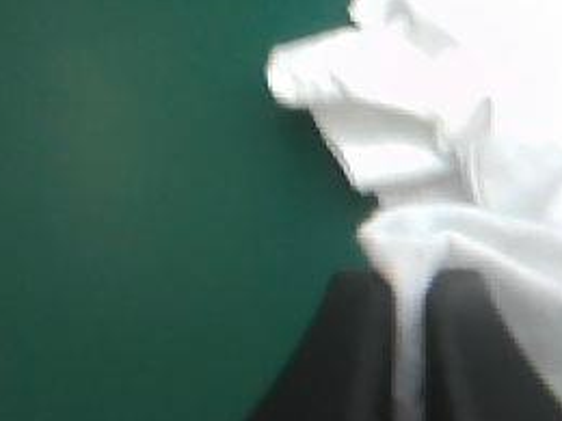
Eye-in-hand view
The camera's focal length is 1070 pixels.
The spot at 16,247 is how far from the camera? 425 mm.
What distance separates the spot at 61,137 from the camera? 436 mm.
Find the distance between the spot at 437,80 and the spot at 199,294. 115 mm.
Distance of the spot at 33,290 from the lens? 417 mm.
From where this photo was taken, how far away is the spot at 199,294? 399 mm.
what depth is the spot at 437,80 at 376 mm.
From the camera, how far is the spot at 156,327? 399 mm.
